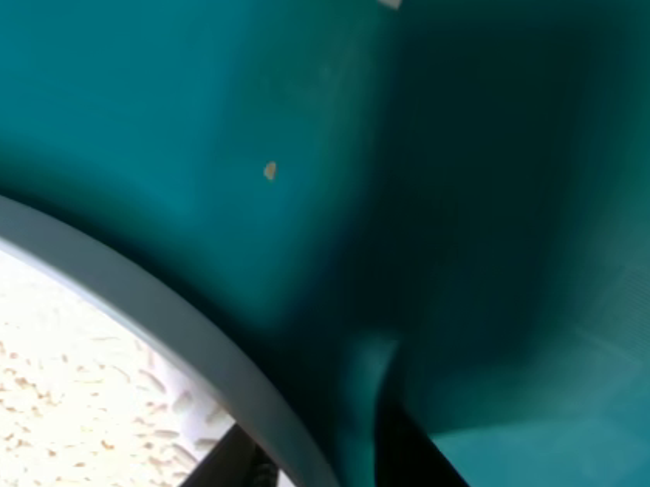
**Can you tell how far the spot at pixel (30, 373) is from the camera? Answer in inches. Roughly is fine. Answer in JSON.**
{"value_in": 4}

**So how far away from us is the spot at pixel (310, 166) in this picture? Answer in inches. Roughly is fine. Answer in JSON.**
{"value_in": 3}

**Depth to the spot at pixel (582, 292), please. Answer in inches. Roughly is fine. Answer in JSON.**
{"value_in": 3}

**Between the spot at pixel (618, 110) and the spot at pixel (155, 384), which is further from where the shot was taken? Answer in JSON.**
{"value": "spot at pixel (155, 384)"}

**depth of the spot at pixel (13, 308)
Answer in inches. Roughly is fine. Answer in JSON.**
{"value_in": 4}

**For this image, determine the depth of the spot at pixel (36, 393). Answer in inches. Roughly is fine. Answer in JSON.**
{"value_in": 4}

